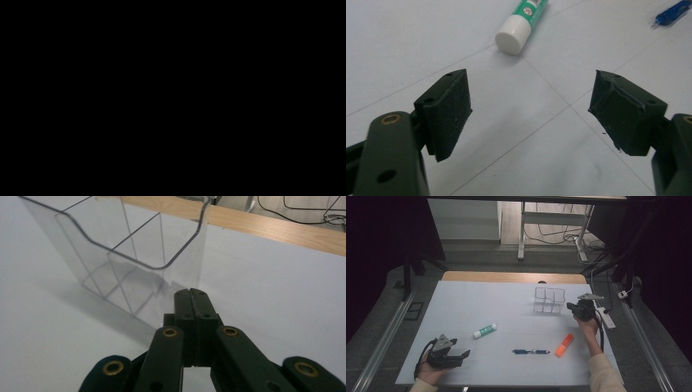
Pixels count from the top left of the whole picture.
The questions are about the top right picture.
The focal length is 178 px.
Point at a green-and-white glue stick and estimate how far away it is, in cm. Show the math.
Position in the image: (521, 24)
Opposite edges: (510, 17), (532, 30)
Apparent span = sqrt((532 - 510)**2 + (30 - 17)**2) = 26 px
Physical span ~ 2.4 cm
Distance from the camera = focal length * physical span / apparent span = 178 * 2.4 / 26 = 16.4 cm
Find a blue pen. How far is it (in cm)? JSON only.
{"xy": [671, 12], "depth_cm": 19.3}
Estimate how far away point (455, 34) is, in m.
0.179
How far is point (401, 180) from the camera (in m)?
0.047
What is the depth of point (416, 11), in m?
0.193
